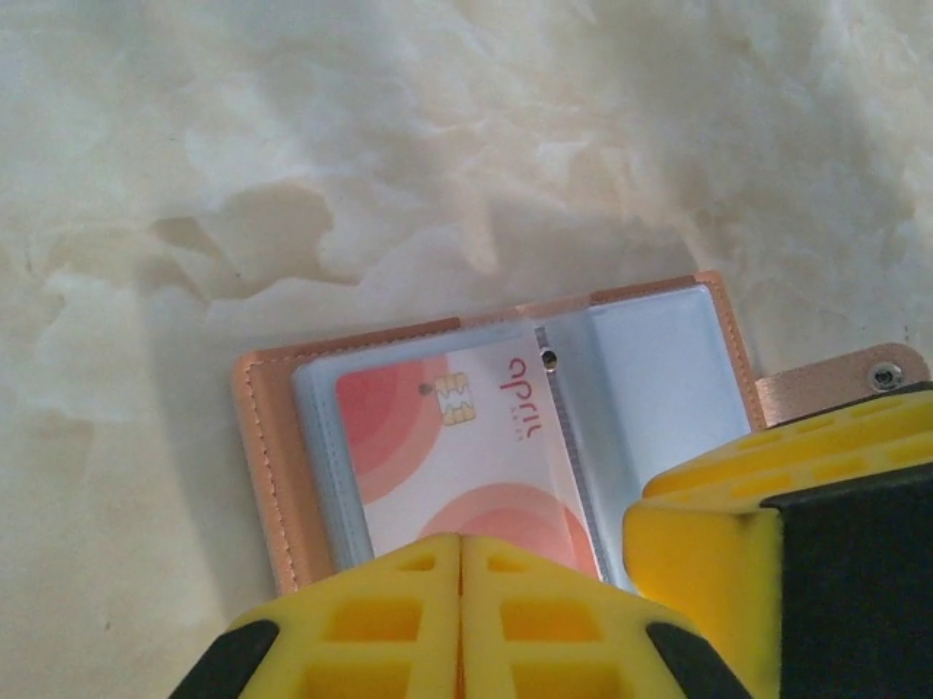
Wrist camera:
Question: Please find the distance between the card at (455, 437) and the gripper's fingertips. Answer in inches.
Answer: 1.7 inches

